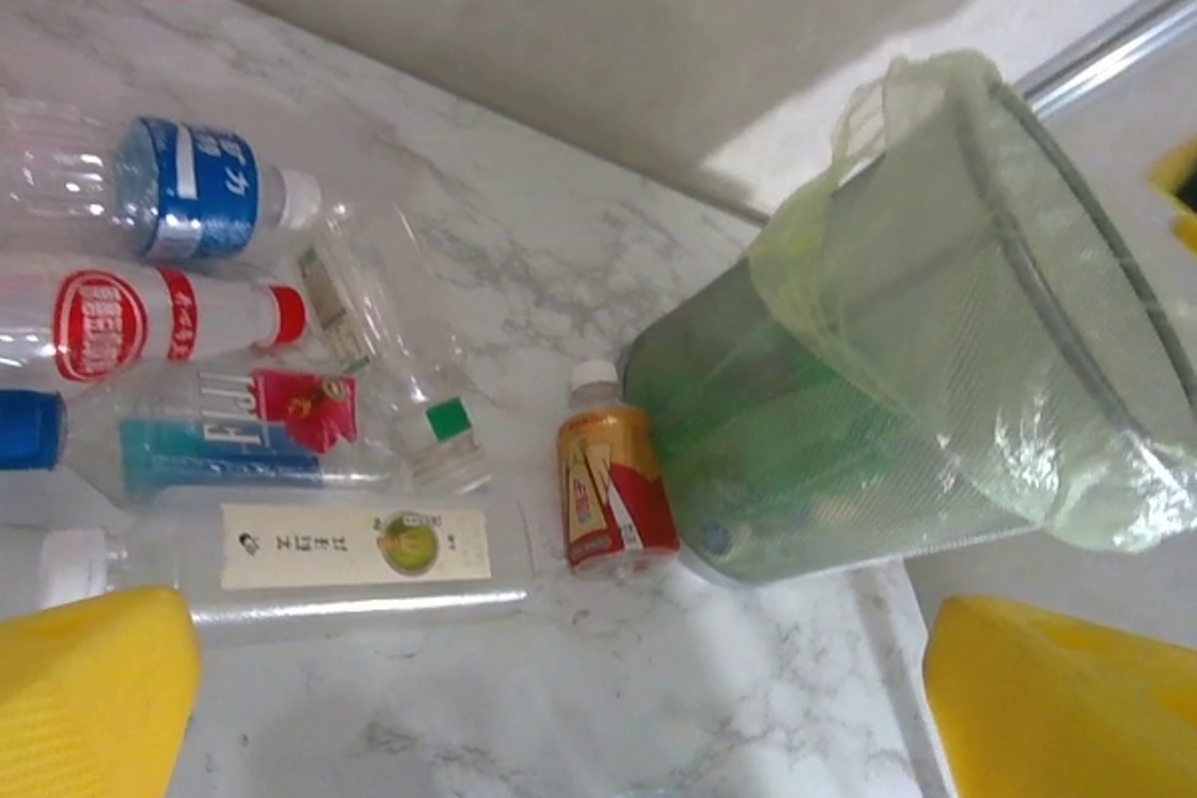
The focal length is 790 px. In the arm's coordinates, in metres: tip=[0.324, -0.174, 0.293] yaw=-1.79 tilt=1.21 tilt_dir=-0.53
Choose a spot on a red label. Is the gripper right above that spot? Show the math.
Red label: pixel (99, 325)
Going straight down, the gripper lands at: (68, 795)
Gap right in the image: about -0.051 m (measured in the arm's xy plane; from this camera angle, the point appears right of the landing spot)
Gap up in the image: about 0.159 m
Image right, in the arm's axes = (cos(yaw), sin(yaw)) = (cos(-1.79), sin(-1.79)) = (-0.217, -0.976)
Image up, in the arm's axes = (-sin(yaw), cos(yaw)) = (0.976, -0.217)
Move = gap right * image right + gap up * image up = -0.051 * (-0.217, -0.976) + 0.159 * (0.976, -0.217) = (0.166, 0.015) m
New position = tip + move = (0.324, -0.174) + (0.166, 0.015) = (0.490, -0.159) m
Distance to move = sqrt(0.166^2 + 0.015^2) = 0.167 m
Lined up (within 0.02 m)? 0.167 >= 0.02, so no
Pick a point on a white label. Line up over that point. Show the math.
White label: pixel (281, 546)
Going straight down, the gripper lands at: (68, 795)
Gap right in the image: about 0.038 m
Gap up in the image: about 0.088 m
Image right, in the arm's axes = (cos(yaw), sin(yaw)) = (cos(-1.79), sin(-1.79)) = (-0.217, -0.976)
Image up, in the arm's axes = (-sin(yaw), cos(yaw)) = (0.976, -0.217)
Move = gap right * image right + gap up * image up = 0.038 * (-0.217, -0.976) + 0.088 * (0.976, -0.217) = (0.078, -0.056) m
New position = tip + move = (0.324, -0.174) + (0.078, -0.056) = (0.402, -0.230) m
Distance to move = sqrt(0.078^2 + (-0.056)^2) = 0.096 m
Lined up already (within 0.02 m)? 0.096 >= 0.02, so no
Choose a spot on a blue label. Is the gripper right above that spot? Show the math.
Blue label: pixel (209, 181)
Going straight down, the gripper lands at: (68, 795)
Gap right in the image: about -0.033 m (measured in the arm's xy plane; from this camera angle, the point appears right of the landing spot)
Gap up in the image: about 0.244 m
Image right, in the arm's axes = (cos(yaw), sin(yaw)) = (cos(-1.79), sin(-1.79)) = (-0.217, -0.976)
Image up, in the arm's axes = (-sin(yaw), cos(yaw)) = (0.976, -0.217)
Move = gap right * image right + gap up * image up = -0.033 * (-0.217, -0.976) + 0.244 * (0.976, -0.217) = (0.245, -0.021) m
New position = tip + move = (0.324, -0.174) + (0.245, -0.021) = (0.569, -0.195) m
Distance to move = sqrt(0.245^2 + (-0.021)^2) = 0.246 m
Lined up (within 0.02 m)? 0.246 >= 0.02, so no
